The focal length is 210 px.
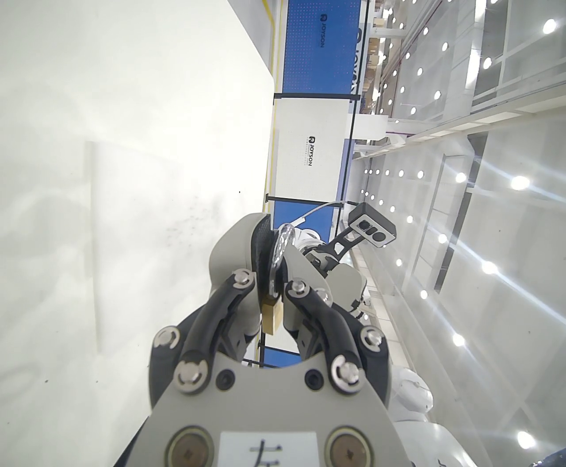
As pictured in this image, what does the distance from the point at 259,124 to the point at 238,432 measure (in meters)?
0.603

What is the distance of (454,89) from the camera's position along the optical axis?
3.973m

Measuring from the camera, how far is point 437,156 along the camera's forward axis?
466.6 centimetres

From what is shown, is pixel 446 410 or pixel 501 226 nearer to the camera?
pixel 501 226

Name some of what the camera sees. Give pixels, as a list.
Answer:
- shackle (281, 246)

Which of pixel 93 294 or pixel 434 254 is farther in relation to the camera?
pixel 434 254

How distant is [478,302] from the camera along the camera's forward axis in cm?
346.5

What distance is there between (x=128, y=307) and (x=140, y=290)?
0.021 metres

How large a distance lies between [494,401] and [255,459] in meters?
5.276

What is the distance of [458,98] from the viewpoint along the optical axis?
3899mm

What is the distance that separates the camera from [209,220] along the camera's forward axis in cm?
37.1

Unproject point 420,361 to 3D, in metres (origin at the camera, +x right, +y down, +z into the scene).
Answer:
(3.220, 2.847, 4.484)

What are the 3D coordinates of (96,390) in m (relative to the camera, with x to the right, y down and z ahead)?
(-0.182, 0.160, 0.199)

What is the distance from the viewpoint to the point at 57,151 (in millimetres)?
140

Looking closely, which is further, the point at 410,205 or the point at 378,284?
the point at 378,284

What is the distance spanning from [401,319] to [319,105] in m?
5.281

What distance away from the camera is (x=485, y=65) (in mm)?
3410

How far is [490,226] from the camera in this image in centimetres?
339.0
